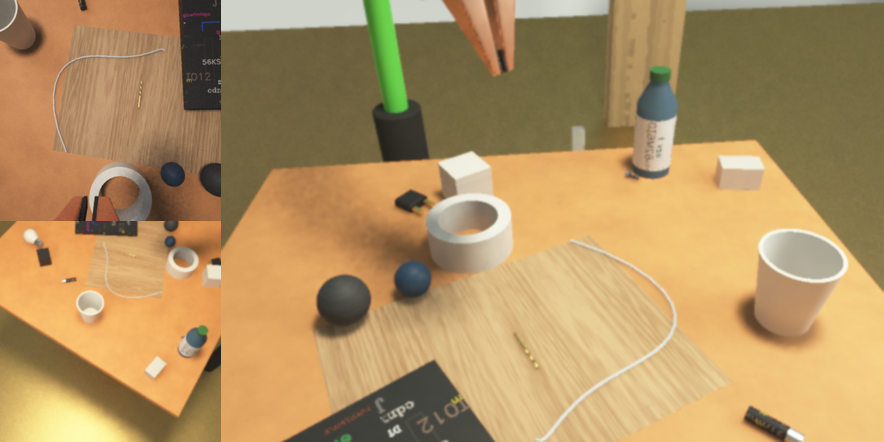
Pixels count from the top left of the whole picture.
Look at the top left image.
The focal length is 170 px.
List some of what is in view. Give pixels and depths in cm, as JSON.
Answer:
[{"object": "book", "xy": [219, 53], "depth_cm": 33.9}, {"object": "cup", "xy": [0, 18], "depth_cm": 35.0}, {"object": "ball", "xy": [173, 174], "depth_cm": 30.3}]

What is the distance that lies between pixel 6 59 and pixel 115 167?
12.80 inches

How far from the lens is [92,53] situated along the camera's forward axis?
373mm

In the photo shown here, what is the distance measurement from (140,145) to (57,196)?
0.197 m

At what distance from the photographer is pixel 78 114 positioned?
363 millimetres

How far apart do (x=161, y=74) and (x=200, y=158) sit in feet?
0.606

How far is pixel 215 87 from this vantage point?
334 millimetres

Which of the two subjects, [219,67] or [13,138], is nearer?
[219,67]

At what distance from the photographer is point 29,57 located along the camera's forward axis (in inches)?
14.94

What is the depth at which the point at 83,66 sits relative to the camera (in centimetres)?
37.1

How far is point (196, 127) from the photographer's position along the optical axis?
34.9 centimetres

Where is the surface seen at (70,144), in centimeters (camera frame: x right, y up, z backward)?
(-8.2, -7.0, -35.8)

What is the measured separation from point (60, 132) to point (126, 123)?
13.7 centimetres

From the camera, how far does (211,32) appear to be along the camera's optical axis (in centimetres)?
34.3

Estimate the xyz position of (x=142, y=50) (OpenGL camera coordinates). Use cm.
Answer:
(6.9, 12.7, -36.8)

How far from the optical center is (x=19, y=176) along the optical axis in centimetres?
35.7

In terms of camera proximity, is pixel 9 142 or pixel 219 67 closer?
pixel 219 67
